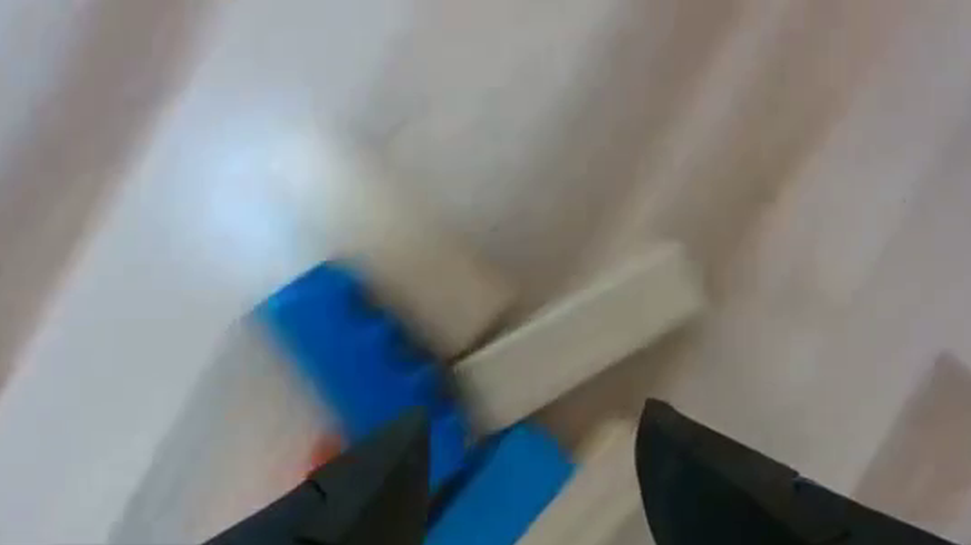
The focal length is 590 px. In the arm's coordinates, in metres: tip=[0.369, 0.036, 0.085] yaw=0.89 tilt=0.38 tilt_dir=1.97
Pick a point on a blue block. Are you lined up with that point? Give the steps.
Blue block: at (520, 468)
Going straight down, the gripper lands at: (471, 392)
Gap right in the image ≈ 0.015 m
Gap up in the image ≈ -0.024 m
Image right, in the arm's axes = (cos(yaw), sin(yaw)) = (cos(0.89), sin(0.89)) = (0.629, 0.777)
Image up, in the arm's axes = (-sin(yaw), cos(yaw)) = (-0.777, 0.629)
Move = gap right × image right + gap up × image up = 0.015 × (0.629, 0.777) + (-0.024) × (-0.777, 0.629) = (0.028, -0.003) m
Goal = tip + move = (0.369, 0.036) + (0.028, -0.003) = (0.397, 0.033) m
Length of the move = √(0.028² + (-0.003)²) = 0.028 m
Lined up (within 0.02 m)? 0.028 ≥ 0.02, so no
